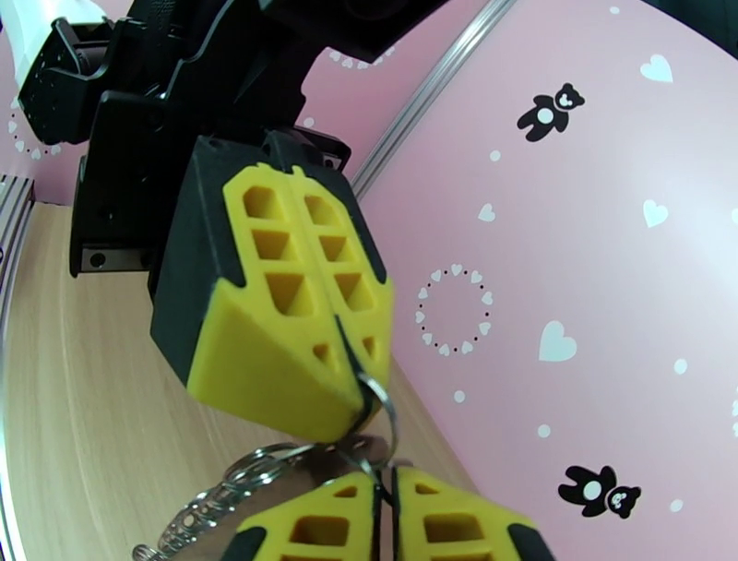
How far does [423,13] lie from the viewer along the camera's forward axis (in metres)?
0.09

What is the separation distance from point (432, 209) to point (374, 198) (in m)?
0.18

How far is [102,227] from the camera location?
0.09 m

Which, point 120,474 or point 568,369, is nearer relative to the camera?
point 120,474

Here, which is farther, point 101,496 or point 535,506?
point 535,506

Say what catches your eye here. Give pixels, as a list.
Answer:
- keyring [384,419]

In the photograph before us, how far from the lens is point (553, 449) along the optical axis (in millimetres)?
554

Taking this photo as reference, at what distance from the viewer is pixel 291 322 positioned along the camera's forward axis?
75 mm

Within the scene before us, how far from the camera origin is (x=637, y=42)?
487 millimetres

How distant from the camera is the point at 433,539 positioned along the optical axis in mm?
74

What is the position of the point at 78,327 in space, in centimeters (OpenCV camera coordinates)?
(-39.4, 4.7, 37.7)

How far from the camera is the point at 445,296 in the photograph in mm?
738

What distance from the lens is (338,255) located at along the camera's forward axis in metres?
0.10

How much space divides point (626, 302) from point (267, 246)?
582 mm

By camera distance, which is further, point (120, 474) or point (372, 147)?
point (372, 147)

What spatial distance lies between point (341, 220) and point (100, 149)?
7.2 cm

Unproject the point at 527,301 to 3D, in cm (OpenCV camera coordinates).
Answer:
(24.3, 1.8, 62.4)

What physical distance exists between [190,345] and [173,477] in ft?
1.22
